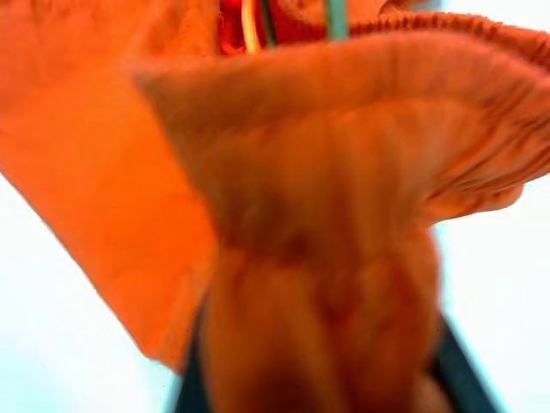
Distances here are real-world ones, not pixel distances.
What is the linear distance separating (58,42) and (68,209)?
0.302ft

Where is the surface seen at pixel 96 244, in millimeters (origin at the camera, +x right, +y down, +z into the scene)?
(-77, 17, 150)

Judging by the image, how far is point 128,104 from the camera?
15.6cm

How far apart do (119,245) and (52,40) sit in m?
0.12

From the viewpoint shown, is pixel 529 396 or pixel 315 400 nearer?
pixel 315 400

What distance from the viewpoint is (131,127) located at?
152mm

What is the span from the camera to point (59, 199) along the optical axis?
151 mm

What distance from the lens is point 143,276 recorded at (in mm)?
136

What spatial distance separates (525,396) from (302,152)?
0.657 ft

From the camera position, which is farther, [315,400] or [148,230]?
[148,230]

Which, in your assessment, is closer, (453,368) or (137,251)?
(453,368)

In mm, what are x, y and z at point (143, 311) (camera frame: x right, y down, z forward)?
(-47, 39, 126)

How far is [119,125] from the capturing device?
0.508ft

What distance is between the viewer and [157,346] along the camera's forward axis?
0.12m

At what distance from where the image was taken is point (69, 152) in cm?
15.9

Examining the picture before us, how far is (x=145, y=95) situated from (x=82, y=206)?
9.0 centimetres

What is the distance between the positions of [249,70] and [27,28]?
17.5 cm

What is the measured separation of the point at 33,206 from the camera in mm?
150

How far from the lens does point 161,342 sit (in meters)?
0.12

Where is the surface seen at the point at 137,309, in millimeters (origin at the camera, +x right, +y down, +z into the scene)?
(-50, 38, 127)
